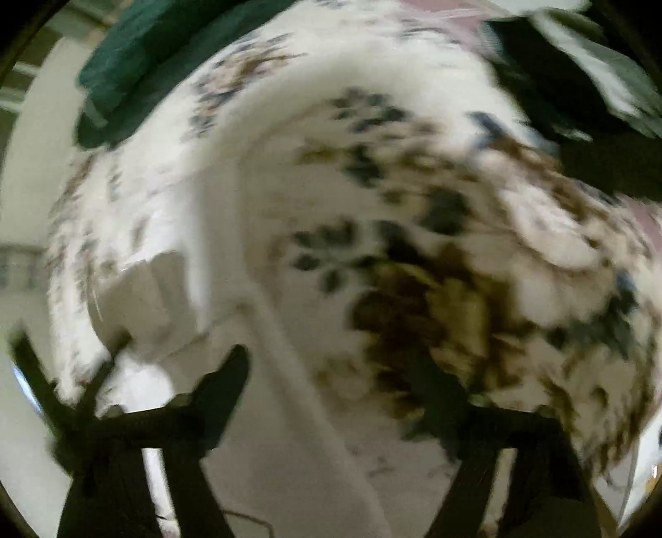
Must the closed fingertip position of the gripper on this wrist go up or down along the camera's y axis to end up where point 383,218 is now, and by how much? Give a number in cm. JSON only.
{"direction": "up", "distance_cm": 7.6}

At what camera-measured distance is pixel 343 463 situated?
5.57 inches

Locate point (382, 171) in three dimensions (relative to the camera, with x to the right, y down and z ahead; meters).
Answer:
(0.034, -0.071, 0.144)

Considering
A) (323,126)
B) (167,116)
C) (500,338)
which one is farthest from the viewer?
(167,116)

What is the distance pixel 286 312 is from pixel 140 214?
0.244 metres

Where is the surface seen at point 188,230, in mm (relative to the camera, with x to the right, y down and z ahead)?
(-125, -50, 200)

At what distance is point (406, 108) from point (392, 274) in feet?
0.385

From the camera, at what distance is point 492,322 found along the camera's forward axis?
118 mm

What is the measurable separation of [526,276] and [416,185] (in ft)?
0.274

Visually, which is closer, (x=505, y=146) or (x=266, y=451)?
(x=505, y=146)

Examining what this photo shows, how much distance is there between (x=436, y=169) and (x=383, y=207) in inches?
1.64

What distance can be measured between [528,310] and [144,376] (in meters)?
0.347

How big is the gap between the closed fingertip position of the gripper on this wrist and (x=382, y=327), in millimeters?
34

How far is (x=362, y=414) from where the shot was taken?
14.2cm

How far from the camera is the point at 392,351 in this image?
136mm

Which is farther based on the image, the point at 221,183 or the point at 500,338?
the point at 221,183

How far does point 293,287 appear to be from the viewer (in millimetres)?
158

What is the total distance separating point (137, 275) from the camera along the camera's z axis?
0.705ft

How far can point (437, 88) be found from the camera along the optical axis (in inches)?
5.24

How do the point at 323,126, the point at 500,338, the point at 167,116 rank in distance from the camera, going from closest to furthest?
the point at 500,338
the point at 323,126
the point at 167,116

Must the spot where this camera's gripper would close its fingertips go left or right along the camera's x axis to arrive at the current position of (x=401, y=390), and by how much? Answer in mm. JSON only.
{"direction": "right", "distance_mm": 41}

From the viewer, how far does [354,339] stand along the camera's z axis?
0.145 meters

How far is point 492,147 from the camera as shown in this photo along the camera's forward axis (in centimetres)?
11.8

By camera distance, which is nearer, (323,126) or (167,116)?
(323,126)

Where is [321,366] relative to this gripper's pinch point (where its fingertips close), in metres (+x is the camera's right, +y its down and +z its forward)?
(-0.005, 0.013, 0.022)

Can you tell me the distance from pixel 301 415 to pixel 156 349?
0.162 meters

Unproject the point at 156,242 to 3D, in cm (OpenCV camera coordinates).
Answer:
(-17.8, -4.5, 21.8)
